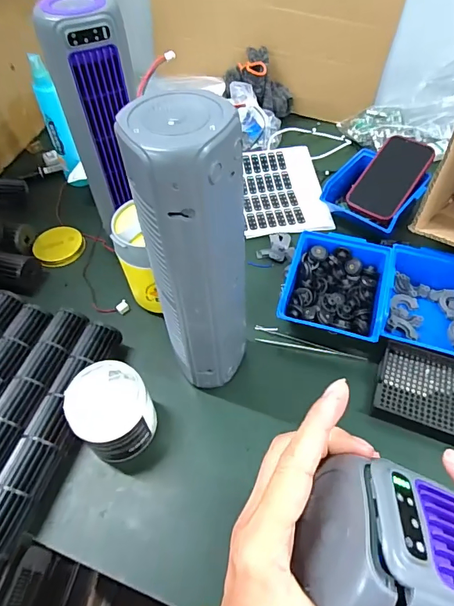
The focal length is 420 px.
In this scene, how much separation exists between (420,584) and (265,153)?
65.1 cm

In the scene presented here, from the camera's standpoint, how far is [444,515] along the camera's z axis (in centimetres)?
23.2

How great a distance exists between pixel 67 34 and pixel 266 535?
0.443 metres

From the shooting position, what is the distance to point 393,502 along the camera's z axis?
0.701 ft

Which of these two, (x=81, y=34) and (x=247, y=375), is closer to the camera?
(x=81, y=34)

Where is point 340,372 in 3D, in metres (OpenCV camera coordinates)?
(0.131, 0.078, 0.484)

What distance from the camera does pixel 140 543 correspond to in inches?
16.37

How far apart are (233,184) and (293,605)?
0.243 metres

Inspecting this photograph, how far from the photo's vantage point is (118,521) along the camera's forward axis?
417 millimetres

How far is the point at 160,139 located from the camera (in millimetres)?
252

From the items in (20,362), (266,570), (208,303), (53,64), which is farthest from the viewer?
(20,362)

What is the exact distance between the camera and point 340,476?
0.247 meters

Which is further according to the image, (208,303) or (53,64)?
(53,64)

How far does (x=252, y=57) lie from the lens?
2.434 feet

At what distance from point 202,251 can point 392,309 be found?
1.013ft

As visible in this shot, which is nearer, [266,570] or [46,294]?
[266,570]

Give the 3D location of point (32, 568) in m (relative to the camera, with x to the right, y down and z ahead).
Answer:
(-0.416, 0.566, 0.979)

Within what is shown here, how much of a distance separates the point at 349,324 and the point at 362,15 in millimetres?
546

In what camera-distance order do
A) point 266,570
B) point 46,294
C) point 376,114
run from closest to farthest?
1. point 266,570
2. point 46,294
3. point 376,114

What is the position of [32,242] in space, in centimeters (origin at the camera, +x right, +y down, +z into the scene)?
(-29.0, -9.4, 63.4)

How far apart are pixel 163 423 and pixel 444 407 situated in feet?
1.000

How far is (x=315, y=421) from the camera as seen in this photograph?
8.95 inches

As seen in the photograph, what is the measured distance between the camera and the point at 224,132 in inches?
10.17
